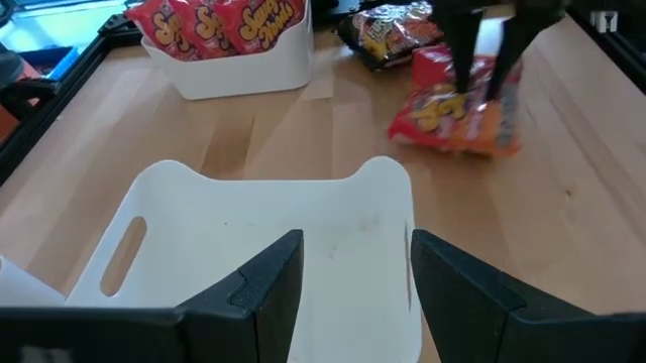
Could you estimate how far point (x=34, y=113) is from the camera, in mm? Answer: 429 millimetres
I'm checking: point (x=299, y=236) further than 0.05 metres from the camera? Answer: yes
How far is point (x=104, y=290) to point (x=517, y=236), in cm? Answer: 34.2 centimetres
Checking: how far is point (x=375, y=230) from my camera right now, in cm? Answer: 27.1 centimetres
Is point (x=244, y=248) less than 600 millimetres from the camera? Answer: yes
